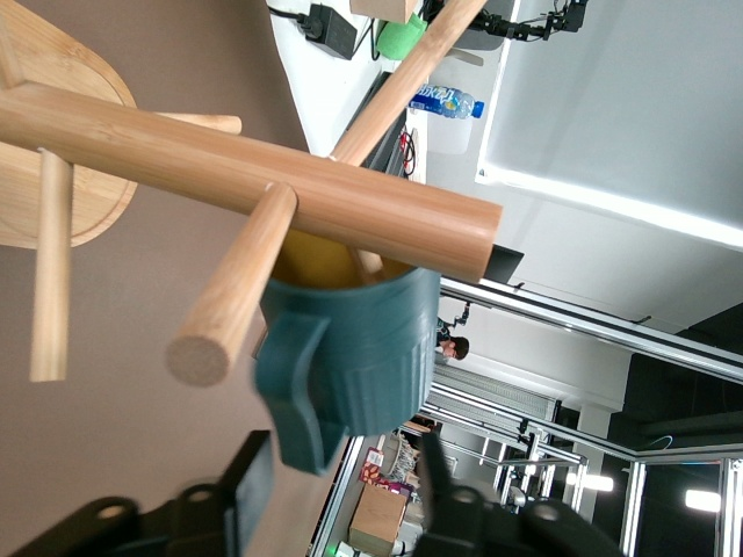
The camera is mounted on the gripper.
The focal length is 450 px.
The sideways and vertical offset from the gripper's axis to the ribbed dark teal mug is 0.1 centimeters left and 3.0 centimeters up.
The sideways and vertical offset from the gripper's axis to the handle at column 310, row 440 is 1.3 centimeters left and 0.7 centimeters up.
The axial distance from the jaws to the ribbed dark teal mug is 0.6 centimeters.
